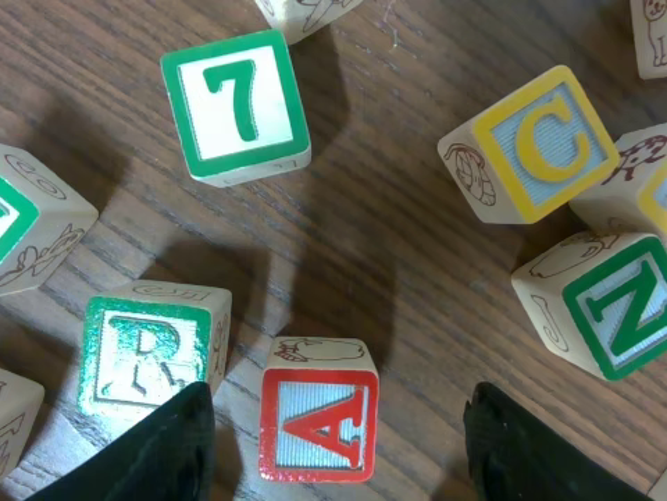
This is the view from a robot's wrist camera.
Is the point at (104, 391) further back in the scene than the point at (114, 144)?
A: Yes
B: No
B
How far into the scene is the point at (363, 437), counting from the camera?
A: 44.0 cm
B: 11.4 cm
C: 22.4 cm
B
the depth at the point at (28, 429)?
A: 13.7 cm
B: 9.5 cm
A
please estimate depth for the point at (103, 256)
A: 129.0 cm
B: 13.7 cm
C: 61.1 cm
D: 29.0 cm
B
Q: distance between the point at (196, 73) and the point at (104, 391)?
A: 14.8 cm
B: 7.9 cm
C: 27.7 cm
B
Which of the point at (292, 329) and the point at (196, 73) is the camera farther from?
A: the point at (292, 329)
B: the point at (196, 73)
A
